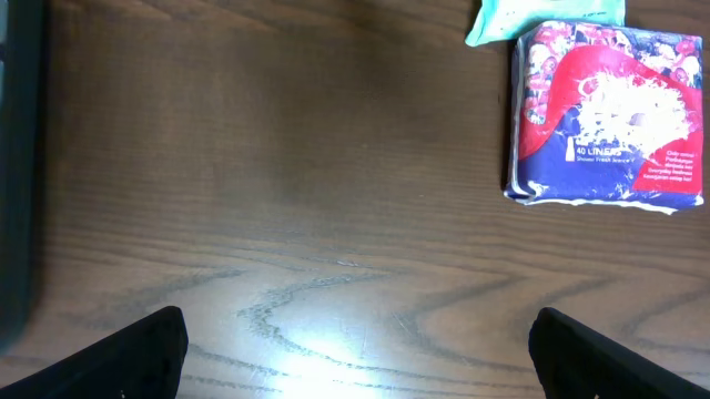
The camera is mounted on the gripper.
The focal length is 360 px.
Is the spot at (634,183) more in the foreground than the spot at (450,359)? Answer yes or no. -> Yes.
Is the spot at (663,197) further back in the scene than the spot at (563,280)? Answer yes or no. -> No.
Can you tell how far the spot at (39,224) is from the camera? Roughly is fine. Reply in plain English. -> The camera is 0.25 metres from the spot at (39,224).
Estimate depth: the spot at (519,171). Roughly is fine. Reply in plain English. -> About 0.25 metres.
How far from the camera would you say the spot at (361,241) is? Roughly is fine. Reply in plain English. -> The depth is 0.28 metres.
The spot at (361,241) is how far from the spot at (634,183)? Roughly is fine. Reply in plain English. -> That's roughly 0.19 metres.
